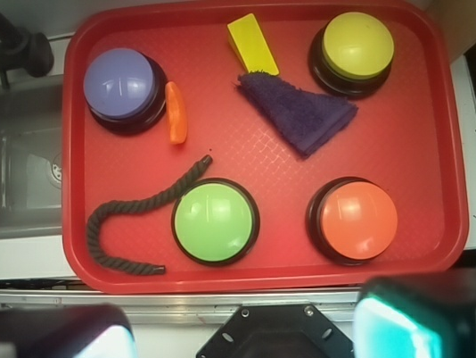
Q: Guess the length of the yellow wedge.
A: 2.3 inches
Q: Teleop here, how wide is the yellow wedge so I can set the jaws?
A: 1.3 inches
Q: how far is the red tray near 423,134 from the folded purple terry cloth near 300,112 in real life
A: 5.5 inches
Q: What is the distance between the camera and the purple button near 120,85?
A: 11.0 inches
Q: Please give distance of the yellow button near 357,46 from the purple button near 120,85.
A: 9.2 inches
